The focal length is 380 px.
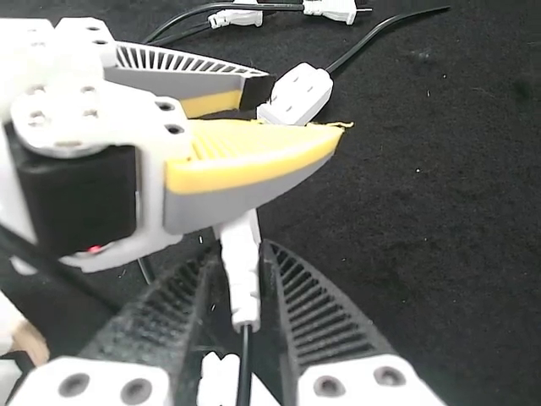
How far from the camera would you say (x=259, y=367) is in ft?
0.648

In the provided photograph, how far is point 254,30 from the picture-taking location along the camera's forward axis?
28.3cm

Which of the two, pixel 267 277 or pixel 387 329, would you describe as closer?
pixel 267 277

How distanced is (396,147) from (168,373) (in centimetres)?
21.0

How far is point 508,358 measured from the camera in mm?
199

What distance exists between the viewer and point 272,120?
234 millimetres

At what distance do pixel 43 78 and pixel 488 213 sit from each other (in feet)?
0.780

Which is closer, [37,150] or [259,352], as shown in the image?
[37,150]

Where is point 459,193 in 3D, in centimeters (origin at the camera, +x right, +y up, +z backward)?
(11.9, 0.3, -23.6)

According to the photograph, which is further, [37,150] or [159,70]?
[159,70]

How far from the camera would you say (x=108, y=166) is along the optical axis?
7.7 cm

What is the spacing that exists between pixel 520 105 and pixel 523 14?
9.1 cm

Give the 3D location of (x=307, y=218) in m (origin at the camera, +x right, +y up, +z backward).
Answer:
(0.025, -0.013, -0.231)

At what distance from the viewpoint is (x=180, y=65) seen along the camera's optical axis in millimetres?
128

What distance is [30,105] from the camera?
7.4 centimetres

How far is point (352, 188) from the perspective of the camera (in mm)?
238

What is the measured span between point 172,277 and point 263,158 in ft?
0.135

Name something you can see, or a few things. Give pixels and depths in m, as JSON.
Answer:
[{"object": "white two-prong plug", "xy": [241, 269], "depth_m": 0.114}]
